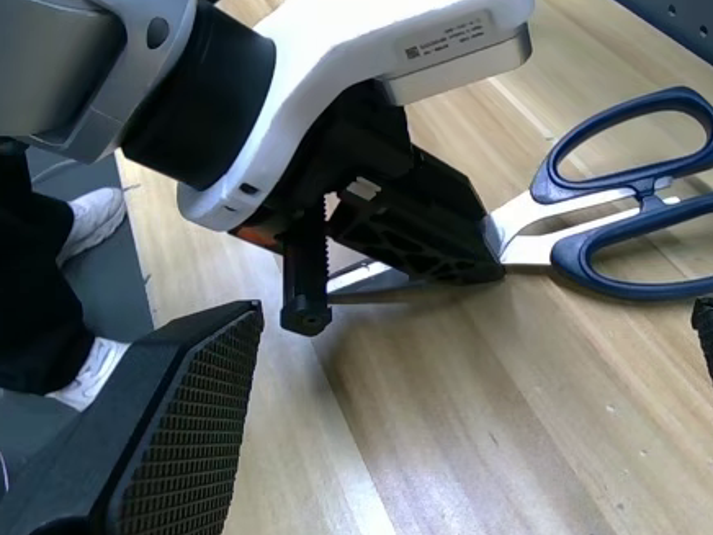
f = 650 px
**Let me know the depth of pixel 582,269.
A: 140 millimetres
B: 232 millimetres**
B

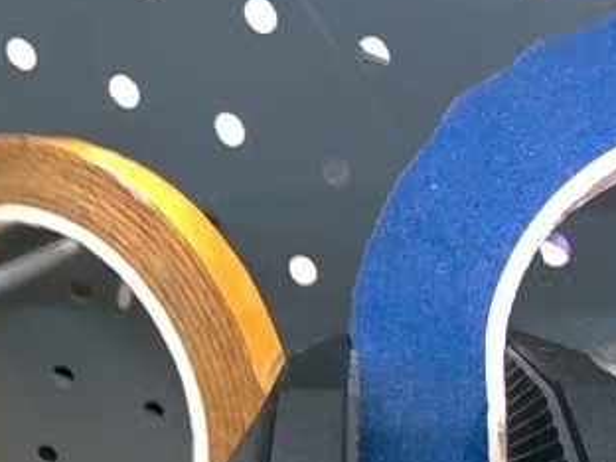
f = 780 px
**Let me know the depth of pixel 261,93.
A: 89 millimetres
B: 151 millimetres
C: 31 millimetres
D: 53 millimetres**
B

